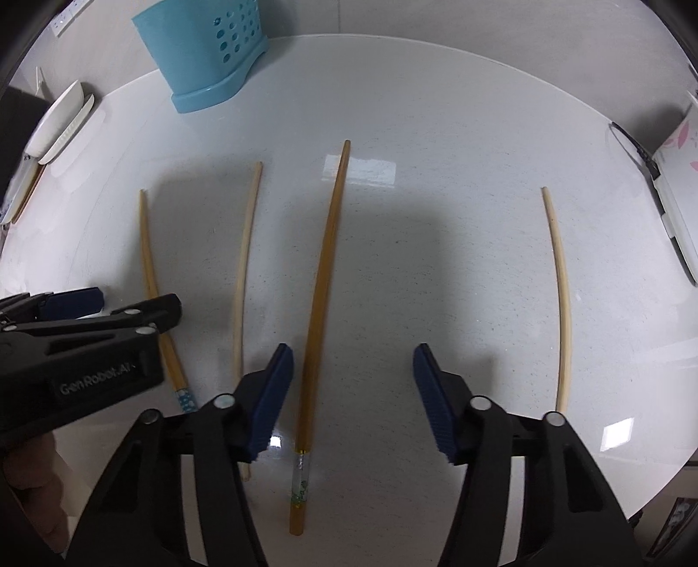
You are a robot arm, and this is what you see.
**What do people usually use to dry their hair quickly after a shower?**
A hair dryer

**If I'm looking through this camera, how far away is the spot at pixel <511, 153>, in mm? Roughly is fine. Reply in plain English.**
The camera is separated from the spot at pixel <511, 153> by 170 mm.

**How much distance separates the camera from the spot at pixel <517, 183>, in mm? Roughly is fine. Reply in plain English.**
The estimated depth of the spot at pixel <517, 183> from the camera is 161 mm.

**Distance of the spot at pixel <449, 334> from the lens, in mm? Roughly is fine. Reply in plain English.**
The camera is separated from the spot at pixel <449, 334> by 132 mm.

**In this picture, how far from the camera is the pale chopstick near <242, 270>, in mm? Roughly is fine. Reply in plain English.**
From where the picture was taken, the pale chopstick near <242, 270> is about 142 mm away.

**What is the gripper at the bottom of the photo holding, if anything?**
The gripper at the bottom has its jaws open and isn't holding anything between them.

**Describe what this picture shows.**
Several wooden chopsticks are spread out on a shiny white table with a blue perforated container at the back, and black gripper parts are visible in the foreground.

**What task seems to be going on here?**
Probably picking up and tidying chopsticks

